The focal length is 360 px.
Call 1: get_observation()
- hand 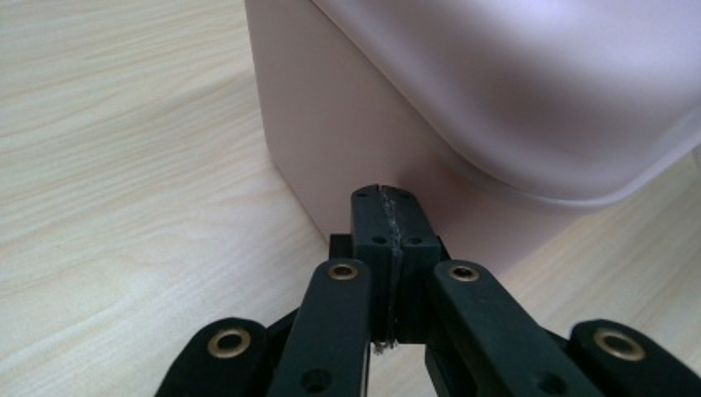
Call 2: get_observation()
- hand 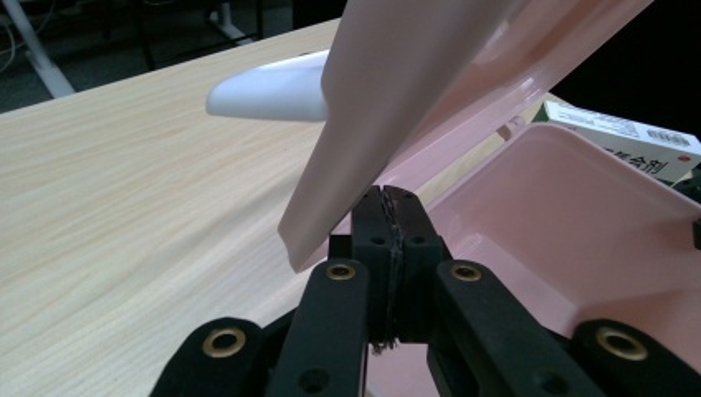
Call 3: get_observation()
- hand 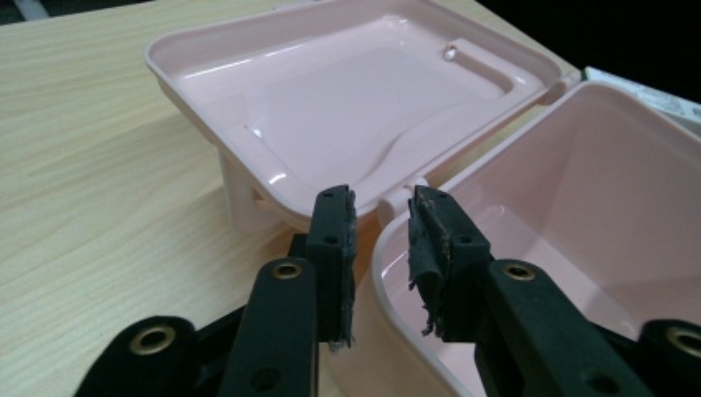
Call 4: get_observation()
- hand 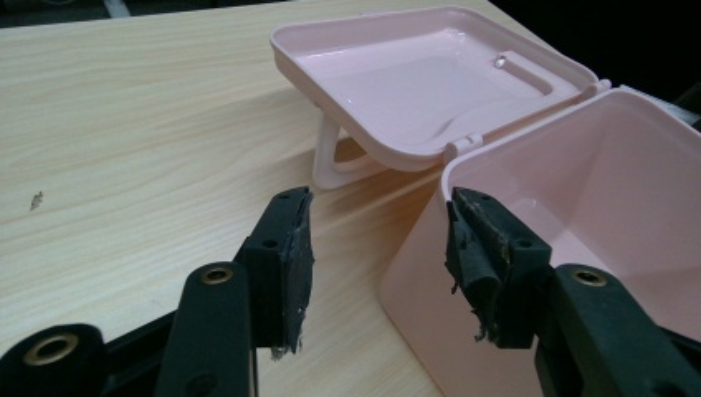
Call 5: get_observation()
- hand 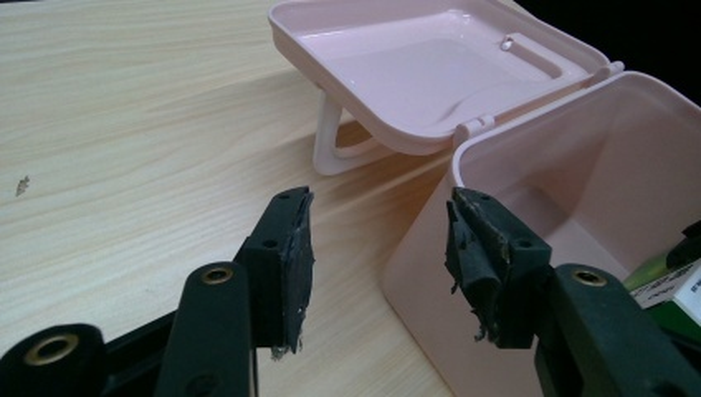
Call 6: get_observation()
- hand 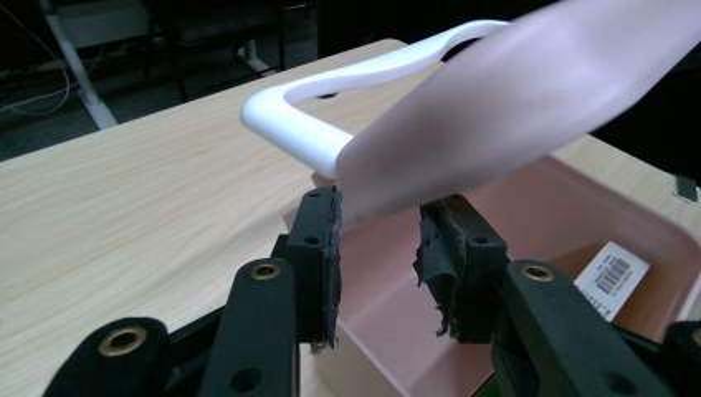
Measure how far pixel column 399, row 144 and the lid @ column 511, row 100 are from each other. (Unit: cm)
3.0 cm
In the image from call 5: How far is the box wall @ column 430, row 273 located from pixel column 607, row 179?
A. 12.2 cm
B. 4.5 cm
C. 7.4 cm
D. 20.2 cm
D
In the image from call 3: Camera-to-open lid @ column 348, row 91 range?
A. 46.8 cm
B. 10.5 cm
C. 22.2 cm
C
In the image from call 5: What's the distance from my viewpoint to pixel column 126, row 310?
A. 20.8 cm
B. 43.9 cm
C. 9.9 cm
A
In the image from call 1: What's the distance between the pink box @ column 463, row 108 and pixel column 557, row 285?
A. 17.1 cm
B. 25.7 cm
A
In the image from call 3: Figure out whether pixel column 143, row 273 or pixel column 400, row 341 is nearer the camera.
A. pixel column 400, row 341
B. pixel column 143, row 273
A
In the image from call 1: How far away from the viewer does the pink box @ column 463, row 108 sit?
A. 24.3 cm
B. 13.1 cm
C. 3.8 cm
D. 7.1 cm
D
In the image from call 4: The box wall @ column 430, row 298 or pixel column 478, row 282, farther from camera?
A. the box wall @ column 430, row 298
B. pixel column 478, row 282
A
